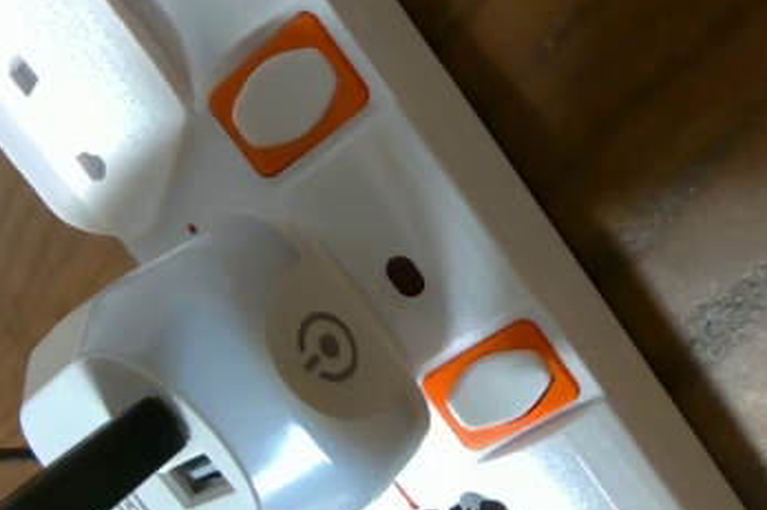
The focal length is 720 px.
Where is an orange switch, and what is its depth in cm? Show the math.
Pixel: (292, 93)
Endpoints: (254, 52), (321, 140)
Size in the image = √((321 − 254)² + (140 − 52)²) = 111 px
Actual size ≈ 1.6 cm
Distance from the camera = focal length × actual size ÷ size in the image = 720 × 1.6 ÷ 111 = 10.4 cm
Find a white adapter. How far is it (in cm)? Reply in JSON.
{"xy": [237, 332], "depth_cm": 8.8}
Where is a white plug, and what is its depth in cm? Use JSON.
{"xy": [76, 102], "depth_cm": 11.7}
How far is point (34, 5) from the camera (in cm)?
11.1
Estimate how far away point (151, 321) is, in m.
0.09
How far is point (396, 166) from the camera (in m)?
0.10
